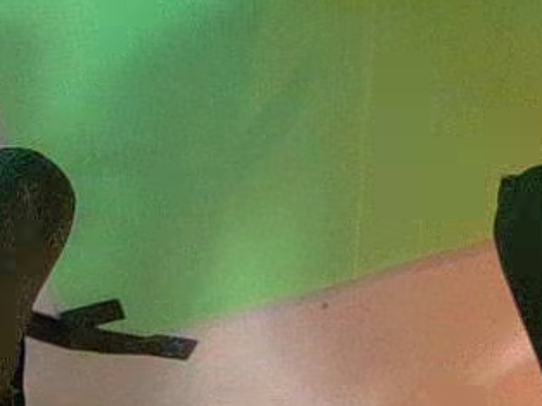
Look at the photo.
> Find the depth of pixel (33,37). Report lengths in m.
0.245 m
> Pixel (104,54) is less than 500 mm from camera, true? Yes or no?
Yes
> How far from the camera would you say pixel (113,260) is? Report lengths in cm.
32.1 cm
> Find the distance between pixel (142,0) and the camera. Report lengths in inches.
9.9 in
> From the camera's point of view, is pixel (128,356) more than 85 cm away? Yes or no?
No
